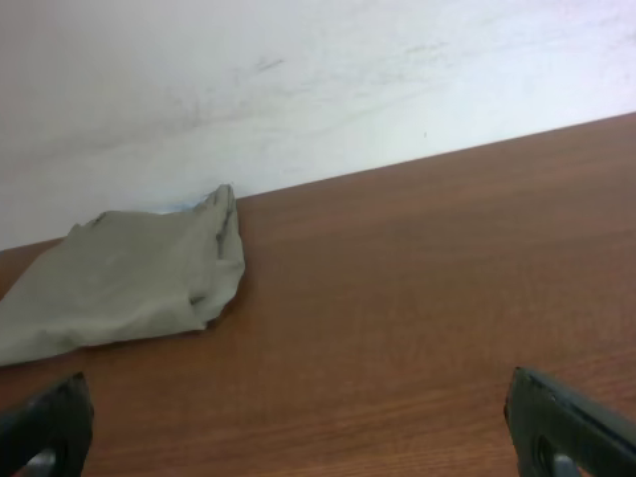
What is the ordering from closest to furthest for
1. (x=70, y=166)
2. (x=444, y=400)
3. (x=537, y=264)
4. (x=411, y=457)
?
(x=411, y=457) < (x=444, y=400) < (x=537, y=264) < (x=70, y=166)

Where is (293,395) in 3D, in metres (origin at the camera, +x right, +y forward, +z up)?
(-0.018, 0.313, -0.115)

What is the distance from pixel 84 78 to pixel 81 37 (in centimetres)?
5.0

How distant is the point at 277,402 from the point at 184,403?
7.6 centimetres

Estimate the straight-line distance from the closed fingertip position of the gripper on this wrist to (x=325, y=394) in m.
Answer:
0.227

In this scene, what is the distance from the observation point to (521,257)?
0.391 metres

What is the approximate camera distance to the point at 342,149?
2.019 ft

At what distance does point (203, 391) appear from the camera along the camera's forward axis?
1.094 ft

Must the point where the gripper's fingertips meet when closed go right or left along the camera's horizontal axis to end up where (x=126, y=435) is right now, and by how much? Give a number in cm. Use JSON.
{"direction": "left", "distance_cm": 13.8}

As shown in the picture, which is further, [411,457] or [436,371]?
[436,371]

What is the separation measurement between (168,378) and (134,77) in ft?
1.318

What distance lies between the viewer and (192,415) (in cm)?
31.6

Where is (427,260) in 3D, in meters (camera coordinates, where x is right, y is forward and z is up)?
(0.104, 0.417, -0.021)

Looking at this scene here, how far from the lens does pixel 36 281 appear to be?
1.614 ft

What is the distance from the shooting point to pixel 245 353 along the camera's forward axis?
36.2 centimetres

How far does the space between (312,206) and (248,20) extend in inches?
9.58

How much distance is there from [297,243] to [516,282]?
23.4 centimetres

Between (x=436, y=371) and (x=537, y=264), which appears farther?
(x=537, y=264)

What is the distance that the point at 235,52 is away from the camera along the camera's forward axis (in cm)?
54.4

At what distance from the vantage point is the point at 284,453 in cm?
27.4

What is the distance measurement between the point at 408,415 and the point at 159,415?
18.5cm

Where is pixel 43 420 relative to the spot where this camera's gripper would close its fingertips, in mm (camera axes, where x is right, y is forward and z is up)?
(-46, -19, 1)

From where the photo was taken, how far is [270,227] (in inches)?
21.56

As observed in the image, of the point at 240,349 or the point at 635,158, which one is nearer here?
the point at 240,349

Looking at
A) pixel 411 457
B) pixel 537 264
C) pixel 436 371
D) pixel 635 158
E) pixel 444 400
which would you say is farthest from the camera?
pixel 635 158

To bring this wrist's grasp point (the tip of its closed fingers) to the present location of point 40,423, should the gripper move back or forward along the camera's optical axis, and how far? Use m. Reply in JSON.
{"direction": "back", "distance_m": 0.020}

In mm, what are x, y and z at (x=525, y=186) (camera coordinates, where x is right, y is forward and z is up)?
(236, 498, 60)
